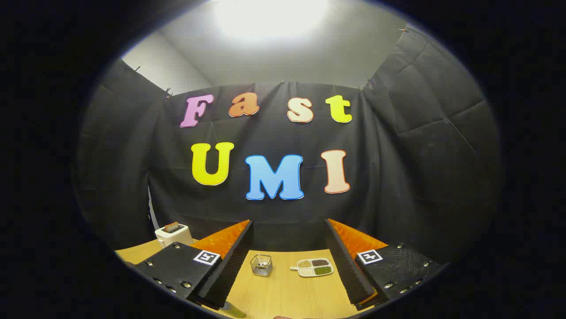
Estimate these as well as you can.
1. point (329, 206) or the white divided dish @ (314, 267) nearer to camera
The white divided dish @ (314, 267).
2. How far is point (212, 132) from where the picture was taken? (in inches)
34.8 in.
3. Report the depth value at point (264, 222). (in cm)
78.2 cm.
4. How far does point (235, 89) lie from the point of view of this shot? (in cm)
96.5 cm.
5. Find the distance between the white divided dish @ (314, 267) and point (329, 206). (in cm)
41.7 cm.
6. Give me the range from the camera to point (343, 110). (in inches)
36.6 in.
